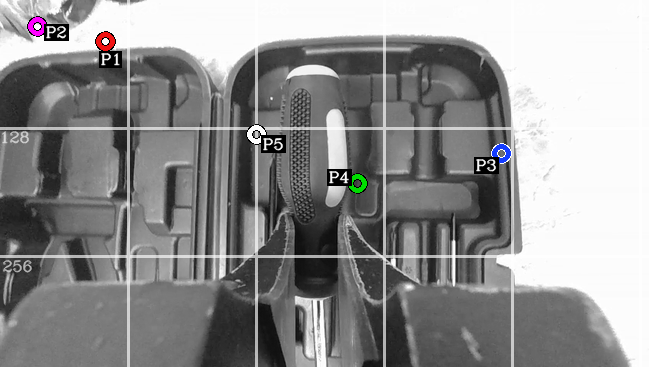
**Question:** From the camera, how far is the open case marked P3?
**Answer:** 6.2 inches

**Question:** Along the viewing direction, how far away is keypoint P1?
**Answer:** 8.9 inches

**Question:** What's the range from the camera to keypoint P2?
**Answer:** 9.2 inches

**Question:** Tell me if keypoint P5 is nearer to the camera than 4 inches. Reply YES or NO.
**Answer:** NO

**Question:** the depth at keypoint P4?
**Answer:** 7.0 inches

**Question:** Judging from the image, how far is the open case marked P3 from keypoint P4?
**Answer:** 2.8 inches

